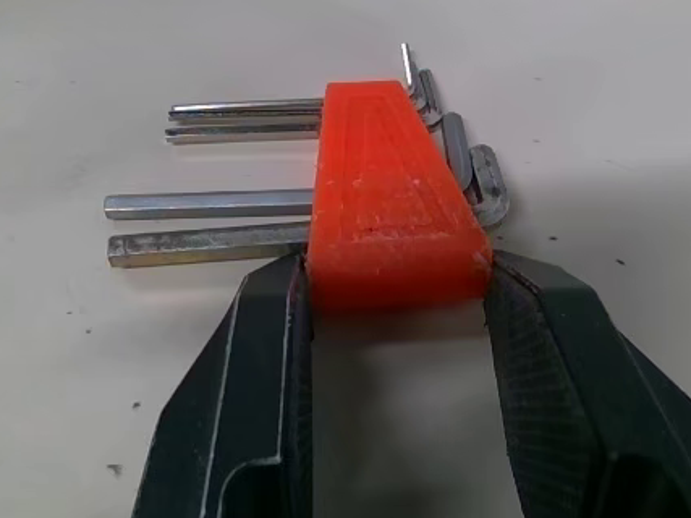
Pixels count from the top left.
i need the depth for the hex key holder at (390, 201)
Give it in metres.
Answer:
Estimated at 0.095 metres.
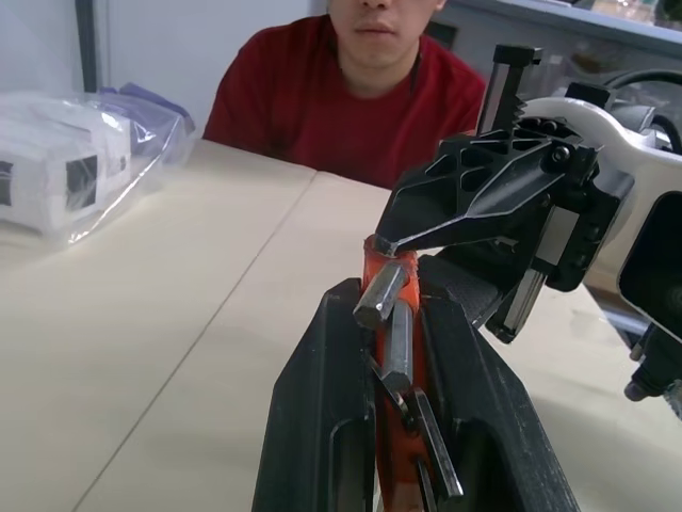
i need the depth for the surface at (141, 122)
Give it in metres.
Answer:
Estimated at 0.442 metres.
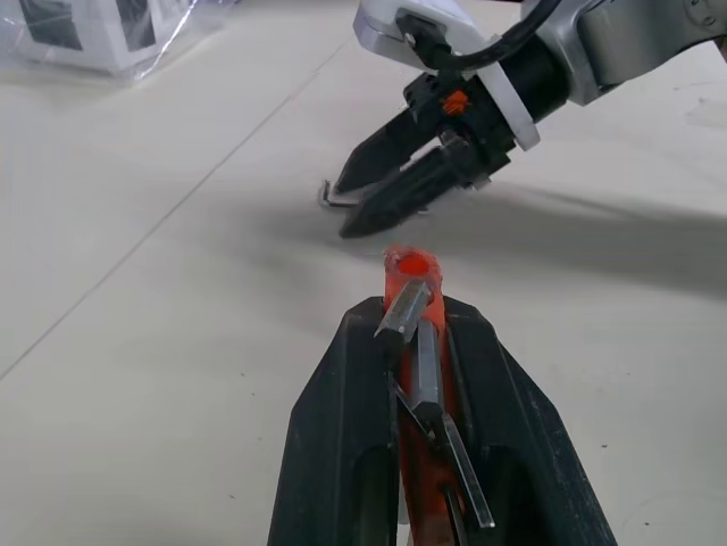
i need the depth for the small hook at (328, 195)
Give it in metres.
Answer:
Estimated at 0.284 metres.
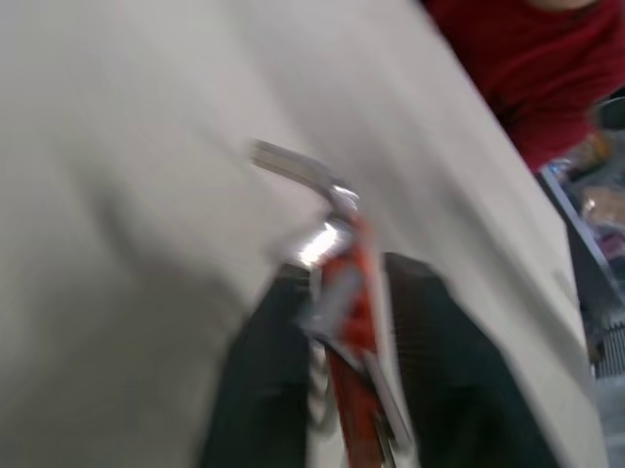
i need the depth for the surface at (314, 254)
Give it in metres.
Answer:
Estimated at 0.088 metres.
